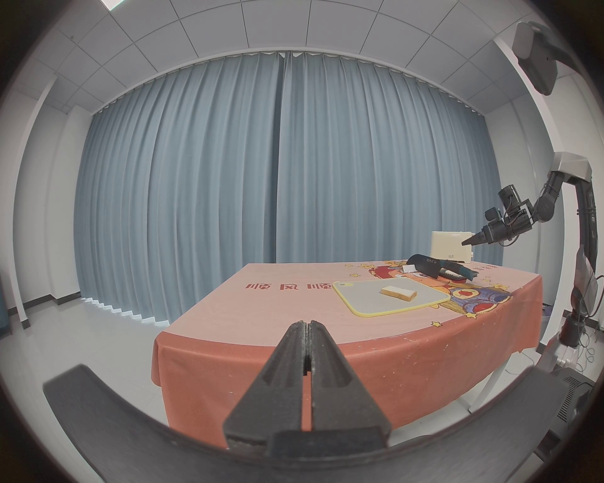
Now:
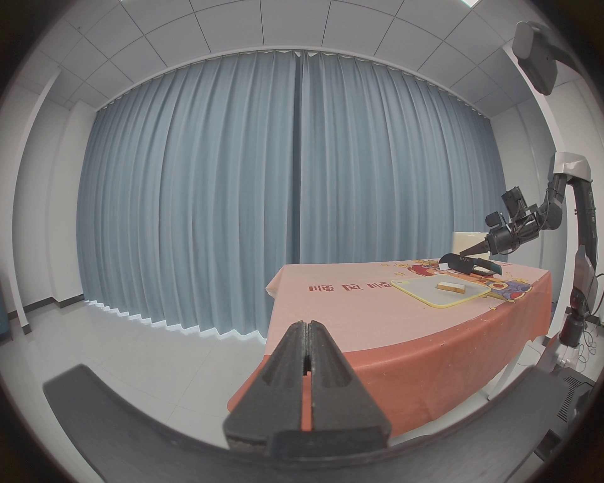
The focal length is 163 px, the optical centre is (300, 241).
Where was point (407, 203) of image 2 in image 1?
[390, 202]
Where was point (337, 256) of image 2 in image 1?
[315, 256]
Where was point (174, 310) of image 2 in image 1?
[162, 307]
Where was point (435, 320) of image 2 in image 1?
[343, 330]
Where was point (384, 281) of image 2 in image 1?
[329, 282]
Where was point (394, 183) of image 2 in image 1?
[376, 181]
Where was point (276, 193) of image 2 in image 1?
[254, 193]
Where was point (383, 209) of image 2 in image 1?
[363, 208]
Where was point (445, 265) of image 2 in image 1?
[412, 267]
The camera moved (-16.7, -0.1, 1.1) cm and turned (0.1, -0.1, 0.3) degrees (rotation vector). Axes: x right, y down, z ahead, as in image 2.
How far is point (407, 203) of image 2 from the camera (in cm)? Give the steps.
In image 1: (390, 202)
Lens distortion: too large to triangulate
Depth by eye ≈ 126.1 cm
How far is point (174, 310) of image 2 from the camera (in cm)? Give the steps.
In image 1: (162, 307)
Lens distortion: too large to triangulate
Depth by eye ≈ 124.3 cm
